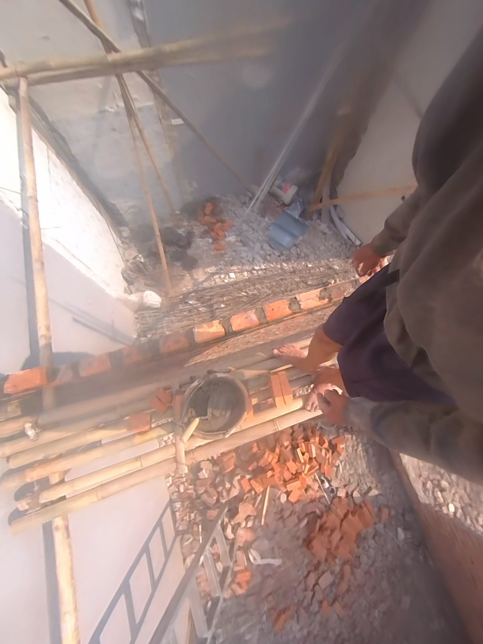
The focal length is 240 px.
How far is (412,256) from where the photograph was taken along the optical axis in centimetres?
31.6

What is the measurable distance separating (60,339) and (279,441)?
7.611 ft

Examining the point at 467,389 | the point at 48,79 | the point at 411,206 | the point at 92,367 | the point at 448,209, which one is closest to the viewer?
the point at 448,209

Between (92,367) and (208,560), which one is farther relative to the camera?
(208,560)

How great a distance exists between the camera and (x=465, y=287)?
219mm

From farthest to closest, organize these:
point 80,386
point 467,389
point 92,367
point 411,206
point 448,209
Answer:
point 80,386
point 92,367
point 411,206
point 467,389
point 448,209

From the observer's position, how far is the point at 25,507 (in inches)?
37.49

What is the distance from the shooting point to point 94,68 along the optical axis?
1816 millimetres

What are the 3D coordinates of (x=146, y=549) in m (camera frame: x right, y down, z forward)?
(-0.808, 1.930, 1.993)

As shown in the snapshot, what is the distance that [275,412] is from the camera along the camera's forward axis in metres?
1.19

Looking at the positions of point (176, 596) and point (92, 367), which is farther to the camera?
point (176, 596)

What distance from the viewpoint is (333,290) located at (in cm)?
126.3

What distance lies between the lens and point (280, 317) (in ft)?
4.11

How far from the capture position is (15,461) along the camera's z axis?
3.268ft

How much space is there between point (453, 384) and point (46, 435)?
4.624ft

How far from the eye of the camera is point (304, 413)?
117.6cm

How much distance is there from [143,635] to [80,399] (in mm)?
1668

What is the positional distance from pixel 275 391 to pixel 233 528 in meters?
1.96

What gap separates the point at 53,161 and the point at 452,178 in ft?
9.42

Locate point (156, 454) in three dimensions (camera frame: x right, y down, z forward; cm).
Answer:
(-39.3, 61.1, 108.9)

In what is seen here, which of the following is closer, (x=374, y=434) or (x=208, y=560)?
(x=374, y=434)

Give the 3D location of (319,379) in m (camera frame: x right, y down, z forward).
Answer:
(0.400, 0.294, 1.212)

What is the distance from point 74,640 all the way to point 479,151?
1.73 meters
